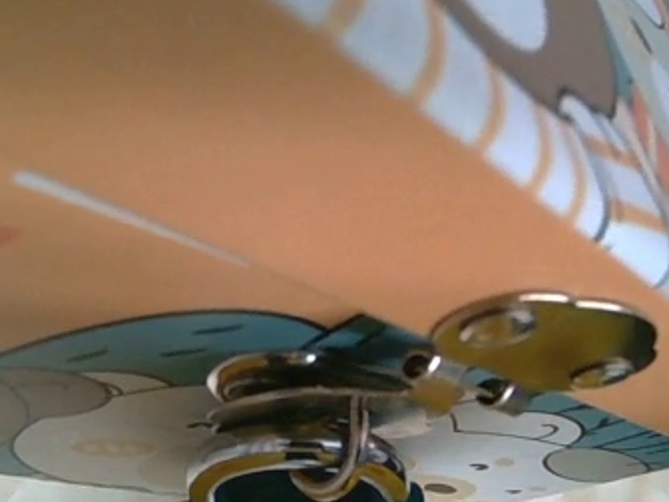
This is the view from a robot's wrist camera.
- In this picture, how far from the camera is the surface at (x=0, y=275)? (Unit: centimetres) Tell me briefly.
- That's 6.3cm.
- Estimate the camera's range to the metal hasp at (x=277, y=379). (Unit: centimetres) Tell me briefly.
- I'd estimate 7.7cm.
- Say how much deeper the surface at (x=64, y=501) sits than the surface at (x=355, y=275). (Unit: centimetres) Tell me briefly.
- Just about 7.6cm.
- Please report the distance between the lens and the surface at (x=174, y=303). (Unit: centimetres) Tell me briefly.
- It's roughly 6.7cm from the lens.
